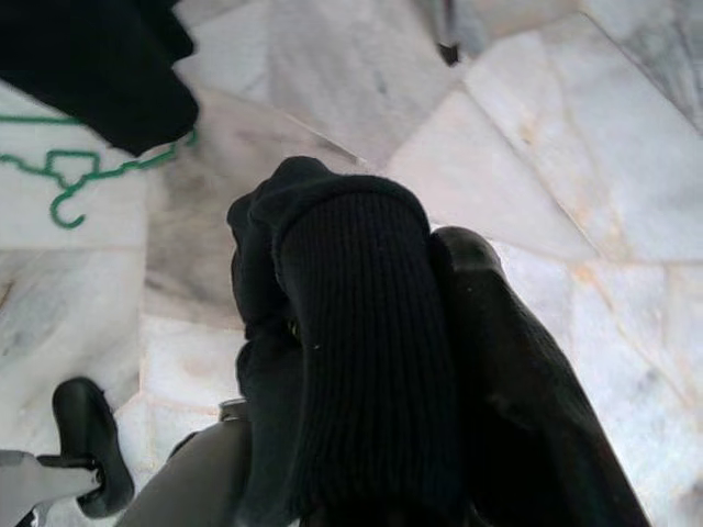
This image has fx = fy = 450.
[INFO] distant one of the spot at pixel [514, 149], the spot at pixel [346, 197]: the spot at pixel [514, 149]
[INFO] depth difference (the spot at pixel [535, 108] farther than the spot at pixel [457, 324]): 61.8 centimetres
